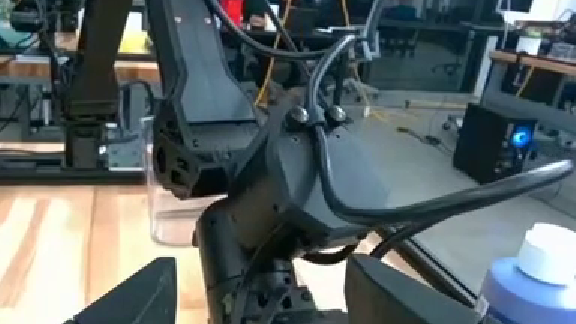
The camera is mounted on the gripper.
Could you estimate how far the blue bottle seen at (536, 297) is from the fingertips of the gripper? Give it in cm. Write numbers in words.
Twenty-one centimetres

